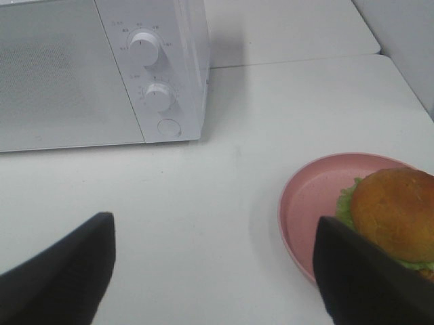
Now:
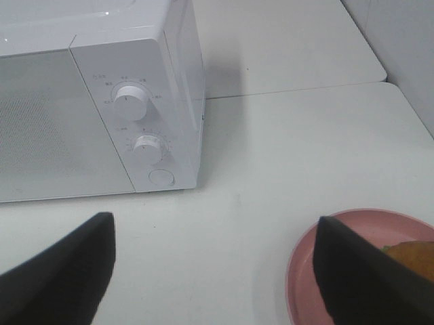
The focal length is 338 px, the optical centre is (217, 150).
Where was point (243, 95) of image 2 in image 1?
[245, 65]
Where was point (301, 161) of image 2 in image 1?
[297, 120]
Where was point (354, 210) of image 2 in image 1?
[342, 154]
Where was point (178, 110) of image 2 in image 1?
[185, 59]
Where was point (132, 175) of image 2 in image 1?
[142, 125]
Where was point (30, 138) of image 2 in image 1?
[52, 84]
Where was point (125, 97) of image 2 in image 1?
[140, 41]
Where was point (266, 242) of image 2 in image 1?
[262, 184]
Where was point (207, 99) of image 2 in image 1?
[211, 68]
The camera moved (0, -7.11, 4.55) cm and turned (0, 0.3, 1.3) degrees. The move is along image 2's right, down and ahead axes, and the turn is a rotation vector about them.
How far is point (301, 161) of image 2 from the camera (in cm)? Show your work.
Match in image 1: (297, 120)
Lens distortion: small
Without the rotation = (297, 120) rotated by (0, -0.3, -1.3) degrees = (294, 118)
Disparity in y = 118 − 161 = -43 px
Pixels from centre = 118 − 150 = -32 px
Depth = (focal length × move down − pixels from centre × move ahead) / disparity = (338 × (-7.11) − (-32) × 4.55) / (-43) = (-2403.18 − (-145.6)) / (-43) = -2257.58 / (-43) = 52.5 cm
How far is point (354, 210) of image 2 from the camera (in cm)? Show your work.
Match in image 1: (342, 154)
Lens distortion: small
Without the rotation = (342, 154) rotated by (0, -0.3, -1.3) degrees = (340, 151)
Disparity in y = 151 − 210 = -59 px
Pixels from centre = 151 − 150 = 1 px
Depth = (focal length × move down − pixels from centre × move ahead) / disparity = (338 × (-7.11) − 1 × 4.55) / (-59) = (-2403.18 − 4.55) / (-59) = -2407.73 / (-59) = 40.8 cm
